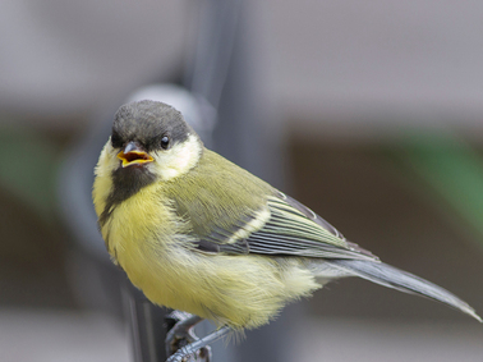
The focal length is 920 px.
So how far is the bird at pixel column 219, row 230 from the point at column 358, row 269? [millimetres] Answer: ~46 mm.
The point at column 178, row 216 — depth? [millimetres] Answer: ~261 mm.
Calculate the distance from the point at column 178, row 216 to the point at column 139, row 110. [millimetres] Answer: ~32 mm.
Say the depth of the bird. [millimetres] Answer: ~267 mm.
The point at column 139, row 110 — depth? [millimetres] Answer: ~252 mm.
At what distance from the camera does the point at column 358, row 269 appear? [millimetres] Answer: ~278 mm.
Find the distance between the point at column 114, row 214 and the camera. [millimetres] Answer: ~258 mm.
